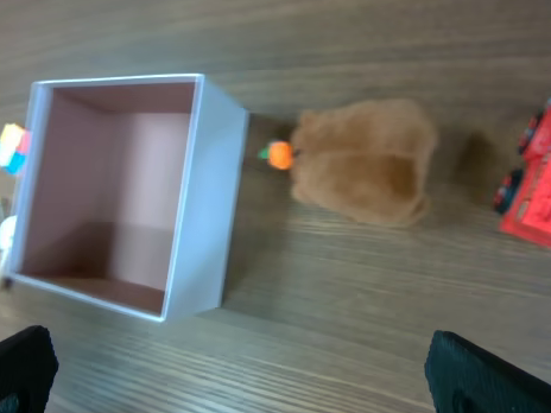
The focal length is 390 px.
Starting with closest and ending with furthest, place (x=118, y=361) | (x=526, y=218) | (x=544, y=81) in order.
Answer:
(x=526, y=218)
(x=544, y=81)
(x=118, y=361)

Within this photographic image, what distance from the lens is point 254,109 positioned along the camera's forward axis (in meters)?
0.374

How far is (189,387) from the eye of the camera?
1.197 feet

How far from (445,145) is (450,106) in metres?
0.032

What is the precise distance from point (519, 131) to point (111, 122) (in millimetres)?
393

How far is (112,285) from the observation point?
0.368 meters

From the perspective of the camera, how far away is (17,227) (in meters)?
0.344

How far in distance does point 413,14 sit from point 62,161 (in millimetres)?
359

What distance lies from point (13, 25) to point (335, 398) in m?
0.623

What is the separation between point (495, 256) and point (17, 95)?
58.2 centimetres

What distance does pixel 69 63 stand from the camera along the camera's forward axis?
1.529ft

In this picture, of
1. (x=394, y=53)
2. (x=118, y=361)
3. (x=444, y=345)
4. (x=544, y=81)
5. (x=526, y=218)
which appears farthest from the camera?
(x=118, y=361)

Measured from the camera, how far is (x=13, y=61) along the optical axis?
0.504 m

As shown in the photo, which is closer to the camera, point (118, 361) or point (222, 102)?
point (222, 102)

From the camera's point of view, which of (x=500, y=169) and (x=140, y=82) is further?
(x=140, y=82)

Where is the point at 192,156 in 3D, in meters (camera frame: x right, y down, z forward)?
(-0.063, -0.038, 0.289)

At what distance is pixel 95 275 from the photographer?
1.335ft

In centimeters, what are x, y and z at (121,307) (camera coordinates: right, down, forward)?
(-12.1, 8.0, 29.2)

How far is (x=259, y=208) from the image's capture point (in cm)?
36.1

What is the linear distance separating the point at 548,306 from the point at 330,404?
0.175m

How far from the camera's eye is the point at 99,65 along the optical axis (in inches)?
17.64

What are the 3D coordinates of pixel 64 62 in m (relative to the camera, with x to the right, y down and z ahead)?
(-0.270, -0.185, 0.469)

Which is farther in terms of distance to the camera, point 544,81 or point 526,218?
point 544,81
